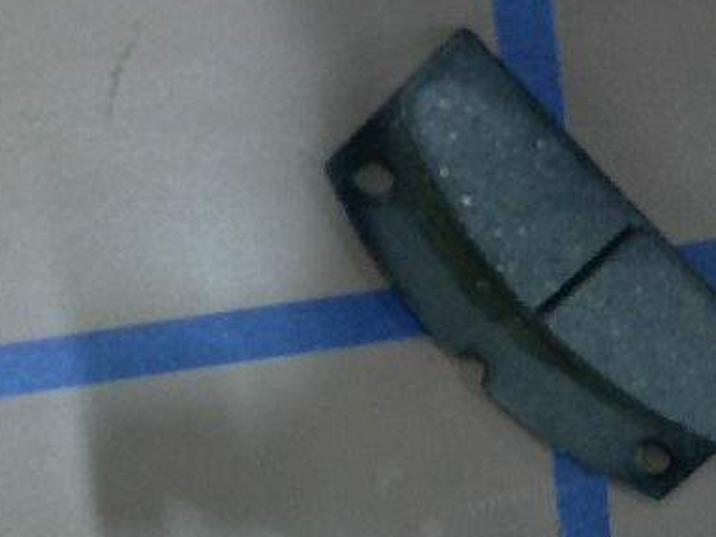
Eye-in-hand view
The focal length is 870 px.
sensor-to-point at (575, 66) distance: 6.0 in
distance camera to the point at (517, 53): 6.0 in
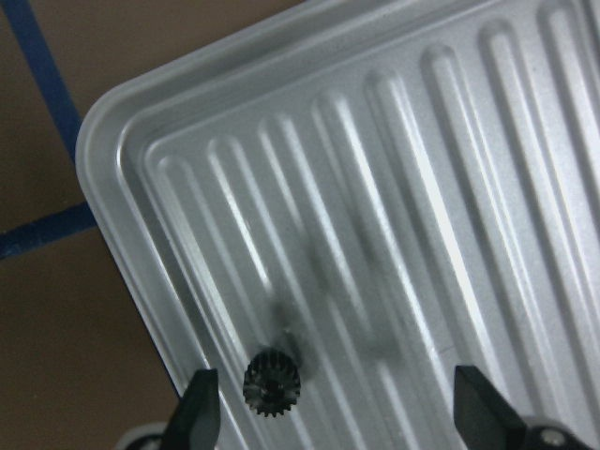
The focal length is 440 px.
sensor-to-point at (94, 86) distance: 6.2 in
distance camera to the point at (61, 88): 6.3 in
